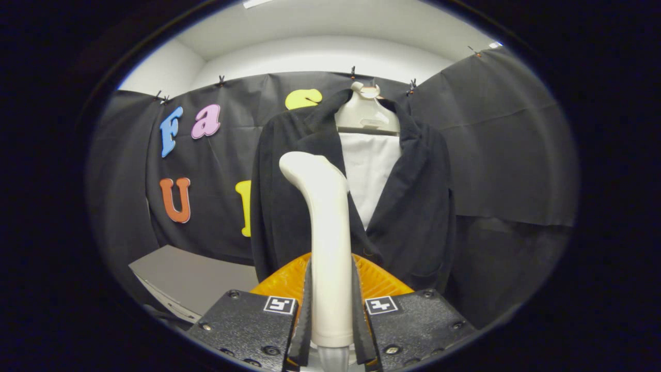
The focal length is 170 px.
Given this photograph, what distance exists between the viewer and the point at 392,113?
315 mm

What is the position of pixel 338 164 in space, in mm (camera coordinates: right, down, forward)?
(5, -44, 256)

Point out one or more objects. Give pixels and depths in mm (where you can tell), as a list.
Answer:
- black cloth wall [506, 144]
- jacket [413, 206]: 274 mm
- grey board [191, 279]
- steamer [325, 243]: 114 mm
- pale hanger [366, 113]
- white panel [372, 175]: 275 mm

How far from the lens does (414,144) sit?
10.68 inches

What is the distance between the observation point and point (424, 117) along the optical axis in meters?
0.661

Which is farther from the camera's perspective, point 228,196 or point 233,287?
point 228,196

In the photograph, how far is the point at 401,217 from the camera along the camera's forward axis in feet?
0.885

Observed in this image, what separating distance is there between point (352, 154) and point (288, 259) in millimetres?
230

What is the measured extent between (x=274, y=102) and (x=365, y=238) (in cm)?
79.2

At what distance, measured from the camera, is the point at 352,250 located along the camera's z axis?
0.247 metres

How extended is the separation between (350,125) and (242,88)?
779mm

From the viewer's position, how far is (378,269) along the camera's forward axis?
105mm

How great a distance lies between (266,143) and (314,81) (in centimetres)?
70.2

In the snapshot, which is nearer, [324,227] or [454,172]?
[324,227]

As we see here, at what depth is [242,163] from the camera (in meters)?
0.669

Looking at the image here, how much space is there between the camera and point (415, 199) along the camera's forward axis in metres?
0.275

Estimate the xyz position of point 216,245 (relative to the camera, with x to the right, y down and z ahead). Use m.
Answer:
(-0.636, 0.351, 0.669)

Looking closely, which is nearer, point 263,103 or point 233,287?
point 233,287
